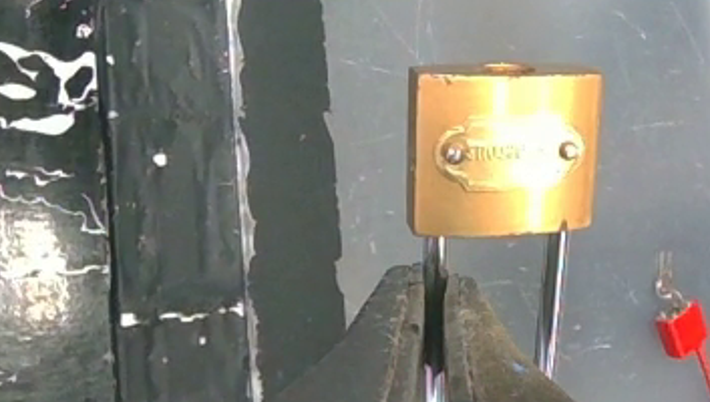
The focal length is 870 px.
Operator: How far is the spot at (198, 25) located from the spot at (606, 159)?
A) 11.7 in
B) 8.3 in
Robot: A
Operator: Judging from the image, how far is the spot at (550, 173) from the spot at (196, 195)?
A) 87.1 in
B) 24.3 in
C) 46.0 in
D) 12.8 in
Robot: D
Operator: What's the camera's distance to the spot at (453, 127)?
A) 5.1 in
B) 10.4 in
C) 1.2 in
D) 2.5 in
Robot: A
Operator: From where this photo was taken, how far away is the spot at (266, 149)?
A) 18.1 in
B) 9.6 in
Robot: A
Operator: Which of the spot at (606, 159) or the spot at (196, 195) is the shorter distance from the camera?
A) the spot at (606, 159)
B) the spot at (196, 195)
Robot: B
Operator: Length of the straight line joining the spot at (326, 73) and the spot at (453, 127)?
A) 38.1 in
B) 8.7 in
C) 14.2 in
D) 23.3 in
Robot: C
Operator: Can you tell if the spot at (198, 25) is more than 11 in away from the camera?
A) No
B) Yes
Robot: B
